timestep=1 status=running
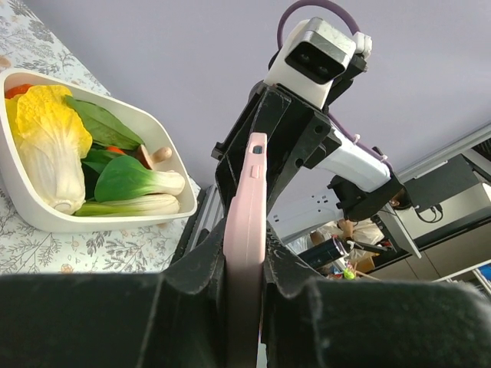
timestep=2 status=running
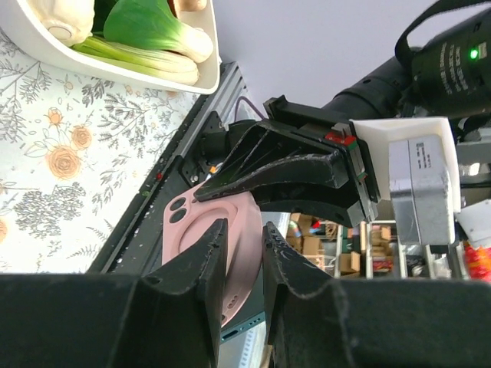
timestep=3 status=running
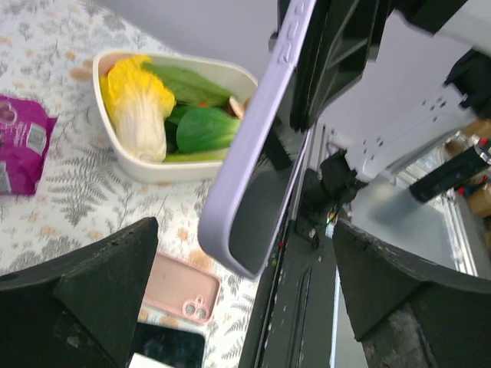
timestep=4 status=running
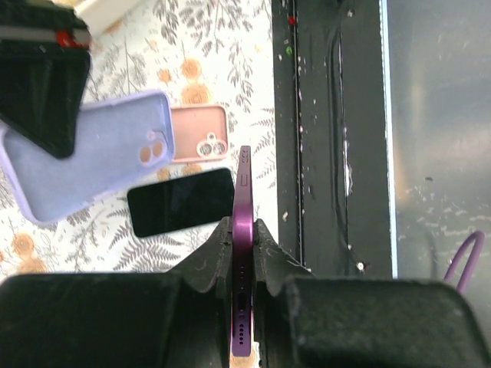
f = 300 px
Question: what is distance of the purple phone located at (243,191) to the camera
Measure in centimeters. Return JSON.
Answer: {"answer_cm": 13}

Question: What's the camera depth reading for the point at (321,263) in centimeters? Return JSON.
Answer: {"answer_cm": 41}

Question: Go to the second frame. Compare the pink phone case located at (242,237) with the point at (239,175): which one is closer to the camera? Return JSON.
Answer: {"answer": "pink phone case located at (242,237)"}

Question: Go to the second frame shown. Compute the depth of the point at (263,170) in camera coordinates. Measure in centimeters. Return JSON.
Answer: {"answer_cm": 21}

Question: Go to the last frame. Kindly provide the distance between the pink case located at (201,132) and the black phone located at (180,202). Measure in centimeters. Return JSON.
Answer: {"answer_cm": 10}

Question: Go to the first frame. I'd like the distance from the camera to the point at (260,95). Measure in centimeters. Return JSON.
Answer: {"answer_cm": 26}

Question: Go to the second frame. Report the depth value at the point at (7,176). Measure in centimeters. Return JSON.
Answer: {"answer_cm": 30}

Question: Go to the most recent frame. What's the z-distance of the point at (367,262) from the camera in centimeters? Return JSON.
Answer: {"answer_cm": 40}

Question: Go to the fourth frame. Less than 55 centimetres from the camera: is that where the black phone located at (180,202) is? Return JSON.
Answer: {"answer": true}

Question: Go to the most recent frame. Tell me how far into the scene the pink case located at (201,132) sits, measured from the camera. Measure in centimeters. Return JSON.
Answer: {"answer_cm": 41}

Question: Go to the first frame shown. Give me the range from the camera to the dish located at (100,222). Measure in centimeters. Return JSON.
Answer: {"answer_cm": 43}

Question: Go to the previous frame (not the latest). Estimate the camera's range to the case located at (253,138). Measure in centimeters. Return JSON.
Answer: {"answer_cm": 11}

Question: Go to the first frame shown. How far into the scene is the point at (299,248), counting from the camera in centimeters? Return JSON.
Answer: {"answer_cm": 127}

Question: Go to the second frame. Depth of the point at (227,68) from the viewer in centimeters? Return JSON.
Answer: {"answer_cm": 79}

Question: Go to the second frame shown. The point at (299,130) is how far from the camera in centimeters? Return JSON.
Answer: {"answer_cm": 21}

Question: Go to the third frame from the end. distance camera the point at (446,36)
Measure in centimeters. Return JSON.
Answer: {"answer_cm": 18}

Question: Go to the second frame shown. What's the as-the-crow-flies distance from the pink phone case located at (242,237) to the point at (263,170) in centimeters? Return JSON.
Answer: {"answer_cm": 5}

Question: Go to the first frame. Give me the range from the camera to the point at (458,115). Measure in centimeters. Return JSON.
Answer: {"answer_cm": 78}

